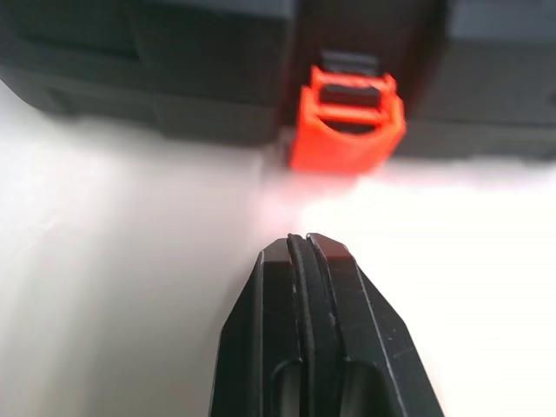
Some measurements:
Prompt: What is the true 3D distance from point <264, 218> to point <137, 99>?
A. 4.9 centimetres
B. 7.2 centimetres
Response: A

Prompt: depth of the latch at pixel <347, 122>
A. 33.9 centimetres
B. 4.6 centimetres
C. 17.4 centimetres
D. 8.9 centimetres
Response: D

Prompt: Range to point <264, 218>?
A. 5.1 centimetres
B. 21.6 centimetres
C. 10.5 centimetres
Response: C

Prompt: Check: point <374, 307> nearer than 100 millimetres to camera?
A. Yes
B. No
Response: A

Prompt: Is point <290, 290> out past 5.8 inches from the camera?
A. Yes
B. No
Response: B

